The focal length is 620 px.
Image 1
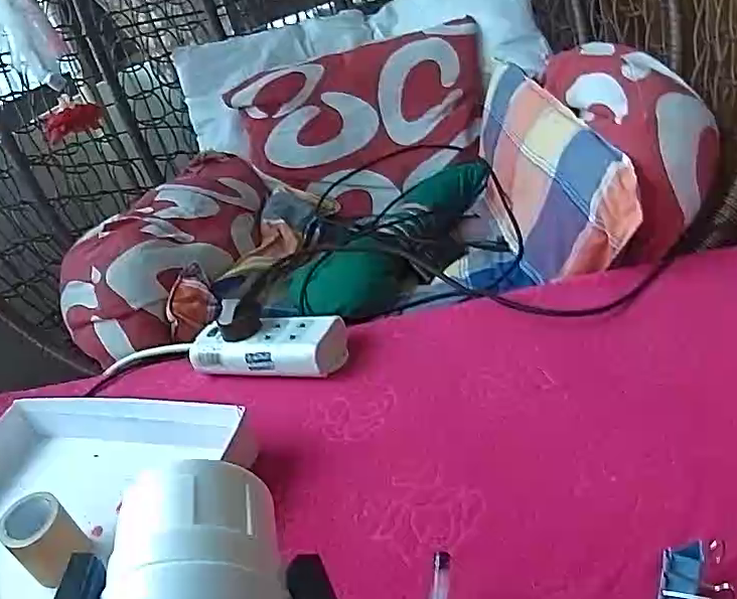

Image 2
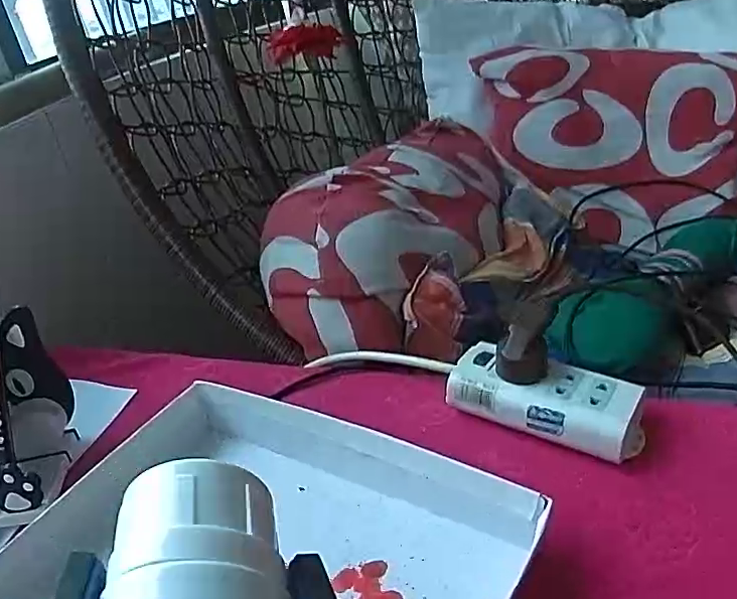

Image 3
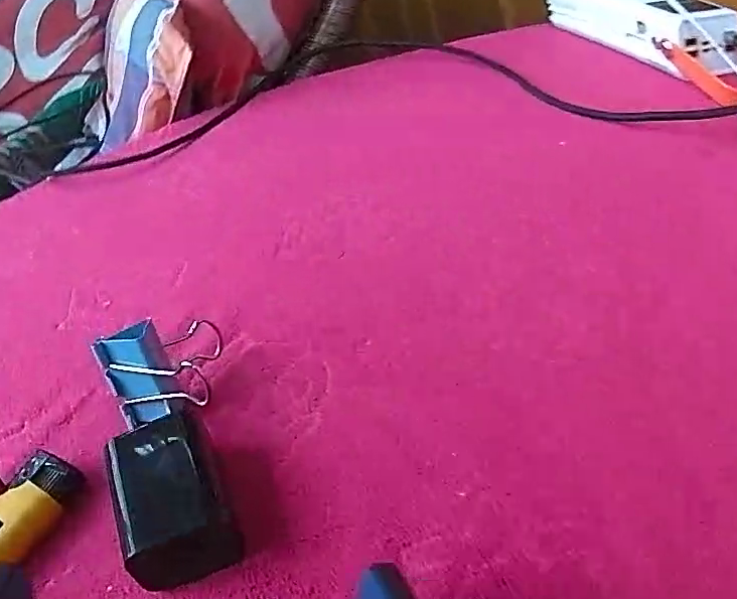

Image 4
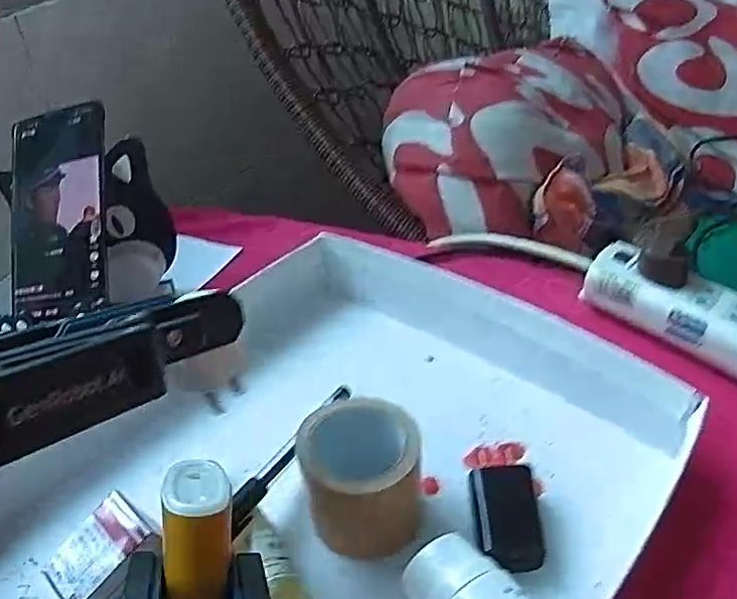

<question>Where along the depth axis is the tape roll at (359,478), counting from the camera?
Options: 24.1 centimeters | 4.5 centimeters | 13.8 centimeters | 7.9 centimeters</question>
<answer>24.1 centimeters</answer>
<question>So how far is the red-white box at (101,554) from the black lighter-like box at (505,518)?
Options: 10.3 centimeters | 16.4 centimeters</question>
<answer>16.4 centimeters</answer>
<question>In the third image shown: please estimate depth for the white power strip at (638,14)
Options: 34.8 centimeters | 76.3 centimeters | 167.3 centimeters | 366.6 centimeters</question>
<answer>34.8 centimeters</answer>
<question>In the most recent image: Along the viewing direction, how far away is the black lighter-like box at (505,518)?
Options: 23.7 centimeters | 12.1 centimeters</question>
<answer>23.7 centimeters</answer>
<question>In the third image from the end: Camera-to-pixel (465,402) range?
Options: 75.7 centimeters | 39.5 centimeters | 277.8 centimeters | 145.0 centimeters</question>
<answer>39.5 centimeters</answer>
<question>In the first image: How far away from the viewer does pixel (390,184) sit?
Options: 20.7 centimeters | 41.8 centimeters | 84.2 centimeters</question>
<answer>84.2 centimeters</answer>
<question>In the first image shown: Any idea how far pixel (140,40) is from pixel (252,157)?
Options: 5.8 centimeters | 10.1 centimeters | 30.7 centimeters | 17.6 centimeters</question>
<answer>30.7 centimeters</answer>
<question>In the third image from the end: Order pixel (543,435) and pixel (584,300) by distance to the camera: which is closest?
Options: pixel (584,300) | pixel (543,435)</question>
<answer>pixel (543,435)</answer>
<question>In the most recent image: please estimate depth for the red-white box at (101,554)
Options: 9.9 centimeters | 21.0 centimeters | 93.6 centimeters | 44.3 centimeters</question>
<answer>21.0 centimeters</answer>
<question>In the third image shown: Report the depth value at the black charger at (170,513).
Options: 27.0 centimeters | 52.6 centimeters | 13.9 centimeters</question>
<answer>13.9 centimeters</answer>
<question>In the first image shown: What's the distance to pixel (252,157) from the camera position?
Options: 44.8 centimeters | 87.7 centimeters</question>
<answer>87.7 centimeters</answer>
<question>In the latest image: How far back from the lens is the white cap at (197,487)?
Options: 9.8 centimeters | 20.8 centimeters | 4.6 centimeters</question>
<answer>9.8 centimeters</answer>
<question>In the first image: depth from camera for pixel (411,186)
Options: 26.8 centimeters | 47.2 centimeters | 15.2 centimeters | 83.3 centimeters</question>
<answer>83.3 centimeters</answer>
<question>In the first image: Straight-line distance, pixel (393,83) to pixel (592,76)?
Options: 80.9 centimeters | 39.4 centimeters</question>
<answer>39.4 centimeters</answer>
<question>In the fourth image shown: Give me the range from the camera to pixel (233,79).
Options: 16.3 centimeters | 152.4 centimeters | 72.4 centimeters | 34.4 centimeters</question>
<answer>72.4 centimeters</answer>
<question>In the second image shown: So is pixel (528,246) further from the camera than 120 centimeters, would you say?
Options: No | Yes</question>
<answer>No</answer>
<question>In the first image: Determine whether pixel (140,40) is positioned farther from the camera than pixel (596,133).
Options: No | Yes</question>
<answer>Yes</answer>
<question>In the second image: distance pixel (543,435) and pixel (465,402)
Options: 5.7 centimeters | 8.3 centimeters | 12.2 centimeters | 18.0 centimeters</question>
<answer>5.7 centimeters</answer>
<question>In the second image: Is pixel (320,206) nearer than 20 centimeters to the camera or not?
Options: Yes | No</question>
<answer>No</answer>
